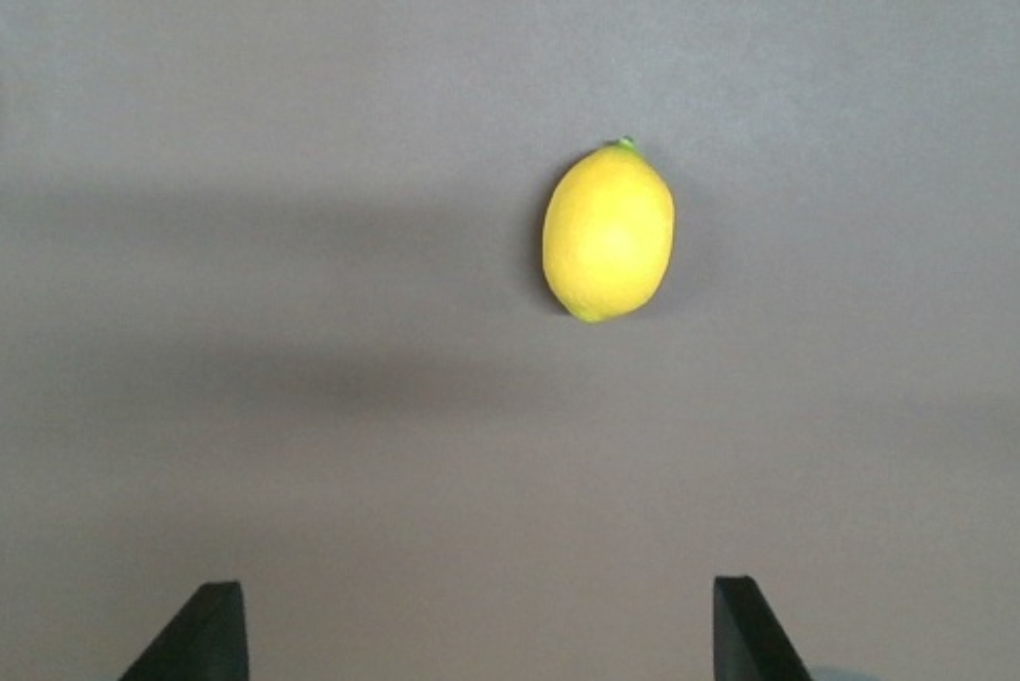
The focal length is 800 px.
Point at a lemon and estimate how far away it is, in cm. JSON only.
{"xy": [607, 229], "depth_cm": 37.4}
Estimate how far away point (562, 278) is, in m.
0.389
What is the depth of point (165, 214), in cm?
42.4
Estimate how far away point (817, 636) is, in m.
0.484
